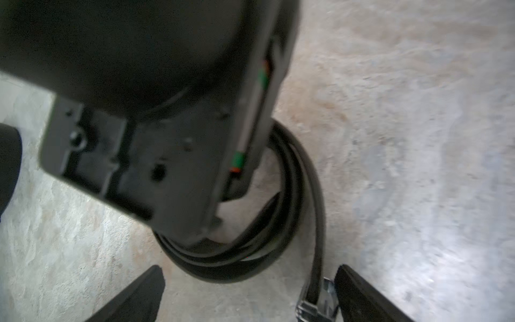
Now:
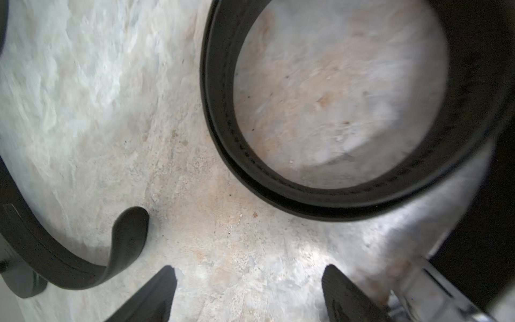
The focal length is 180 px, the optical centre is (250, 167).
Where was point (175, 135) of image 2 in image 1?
[113, 260]
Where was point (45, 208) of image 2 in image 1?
out of view
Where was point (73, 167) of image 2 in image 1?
[42, 295]
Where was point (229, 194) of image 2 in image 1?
hidden
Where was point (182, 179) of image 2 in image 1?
hidden
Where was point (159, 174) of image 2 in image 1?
[102, 294]
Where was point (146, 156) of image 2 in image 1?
[94, 280]
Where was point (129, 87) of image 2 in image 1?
[86, 226]
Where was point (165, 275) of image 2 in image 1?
on the gripper
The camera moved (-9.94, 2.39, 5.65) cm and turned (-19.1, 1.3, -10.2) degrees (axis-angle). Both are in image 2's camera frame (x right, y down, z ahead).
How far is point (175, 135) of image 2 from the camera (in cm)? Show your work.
Match in image 1: (113, 260)
Lens distortion: small, but non-square pixels can throw off triangulation
Depth ≈ 15.3 cm
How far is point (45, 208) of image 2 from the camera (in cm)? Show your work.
Match in image 1: out of view, so can't triangulate
Depth ≈ 24.5 cm
